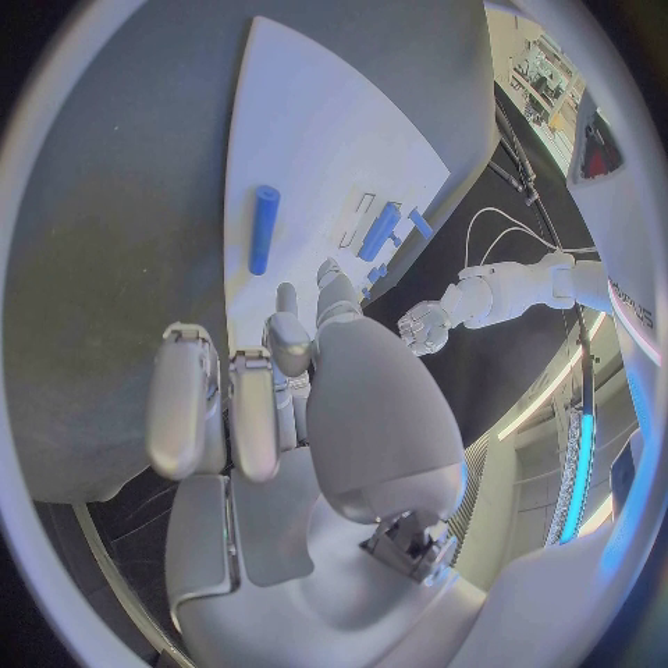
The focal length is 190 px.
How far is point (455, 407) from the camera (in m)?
0.976
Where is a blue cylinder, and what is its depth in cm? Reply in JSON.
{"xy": [267, 198], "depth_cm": 8.7}
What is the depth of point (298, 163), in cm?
9.6
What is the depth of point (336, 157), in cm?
11.0
